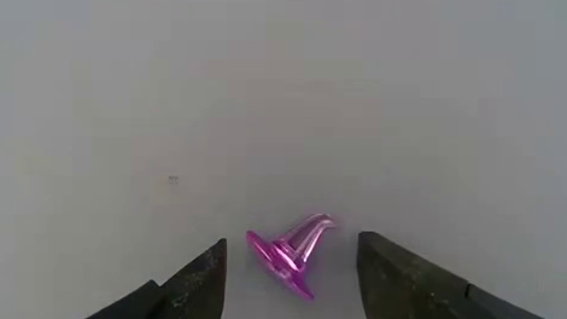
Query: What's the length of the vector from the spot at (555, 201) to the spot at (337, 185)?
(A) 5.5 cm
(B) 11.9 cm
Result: (A)
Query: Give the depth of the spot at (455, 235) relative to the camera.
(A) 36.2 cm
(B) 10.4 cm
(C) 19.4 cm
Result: (B)
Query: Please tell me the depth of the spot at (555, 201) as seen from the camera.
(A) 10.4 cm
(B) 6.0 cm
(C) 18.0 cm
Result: (A)
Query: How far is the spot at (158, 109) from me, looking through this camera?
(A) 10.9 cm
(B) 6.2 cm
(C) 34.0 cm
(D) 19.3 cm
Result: (A)
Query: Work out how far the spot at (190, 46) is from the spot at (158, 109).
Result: 2.0 cm
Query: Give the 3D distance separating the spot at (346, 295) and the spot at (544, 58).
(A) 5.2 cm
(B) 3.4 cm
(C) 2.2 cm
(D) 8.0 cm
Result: (D)
